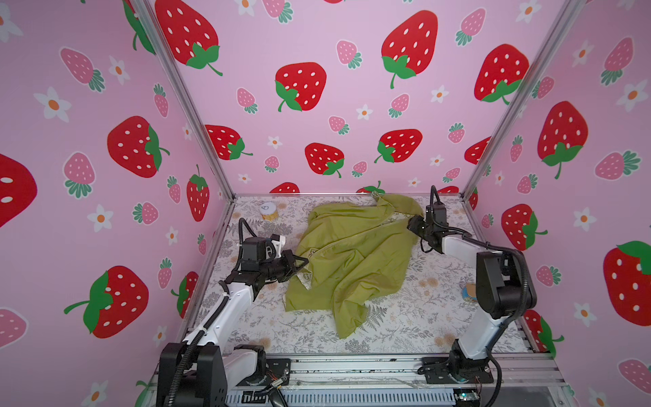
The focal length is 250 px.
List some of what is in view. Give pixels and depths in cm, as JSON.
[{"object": "small white yellow cup", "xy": [268, 211], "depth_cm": 110.8}]
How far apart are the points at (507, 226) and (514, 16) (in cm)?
69.2
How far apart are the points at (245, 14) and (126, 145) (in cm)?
50.5
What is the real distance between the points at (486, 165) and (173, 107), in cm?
127.1
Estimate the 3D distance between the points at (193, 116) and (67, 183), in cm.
51.0
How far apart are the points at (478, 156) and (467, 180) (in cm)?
14.0
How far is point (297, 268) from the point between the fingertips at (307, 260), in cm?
6.5
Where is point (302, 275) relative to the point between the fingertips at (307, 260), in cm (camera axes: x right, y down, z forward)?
-2.5, 6.9, 8.9
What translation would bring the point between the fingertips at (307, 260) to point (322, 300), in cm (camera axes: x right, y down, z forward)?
5.1, 15.0, 5.2
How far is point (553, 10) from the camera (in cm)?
72.3
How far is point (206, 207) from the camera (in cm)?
106.6
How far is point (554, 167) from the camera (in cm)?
76.5
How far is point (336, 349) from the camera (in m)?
0.802
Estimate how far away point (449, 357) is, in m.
0.698
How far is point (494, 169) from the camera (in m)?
1.068
